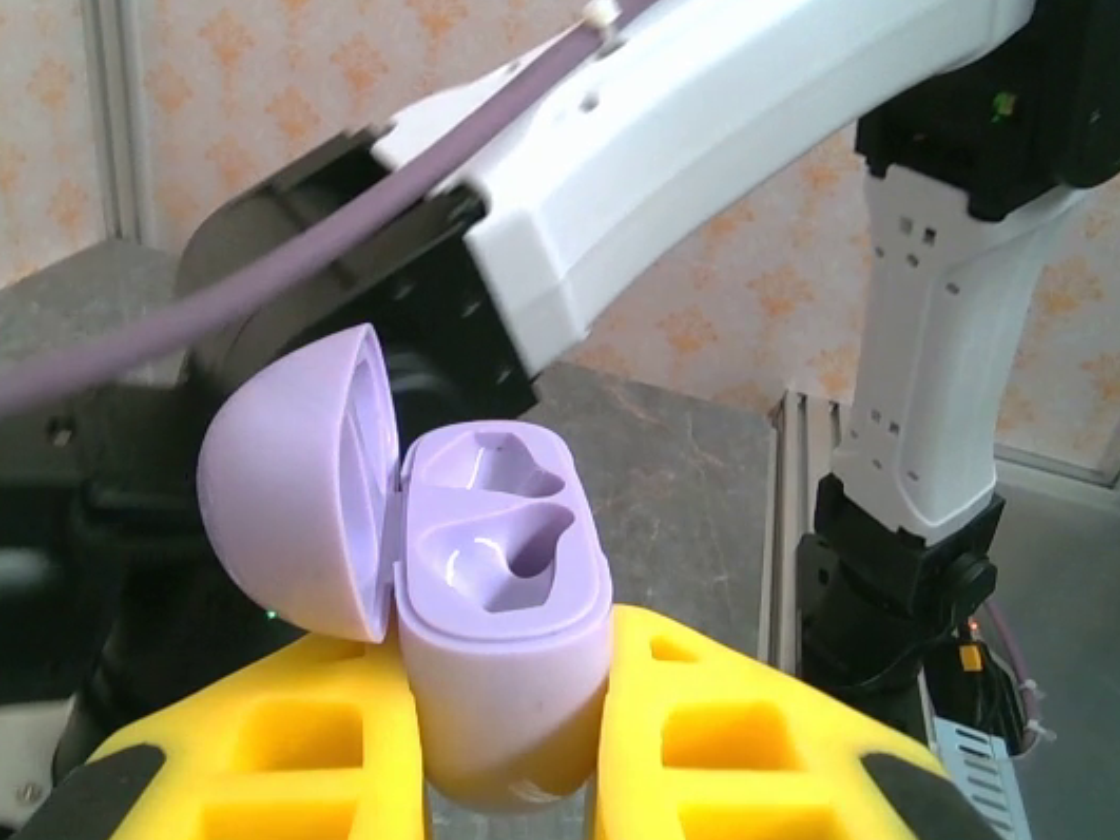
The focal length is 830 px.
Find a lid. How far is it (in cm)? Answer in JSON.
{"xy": [300, 452], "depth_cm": 6.9}
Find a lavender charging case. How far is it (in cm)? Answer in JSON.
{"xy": [473, 537], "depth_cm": 8.0}
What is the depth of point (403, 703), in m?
0.068
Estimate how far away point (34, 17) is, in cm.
75.5
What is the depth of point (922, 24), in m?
0.216
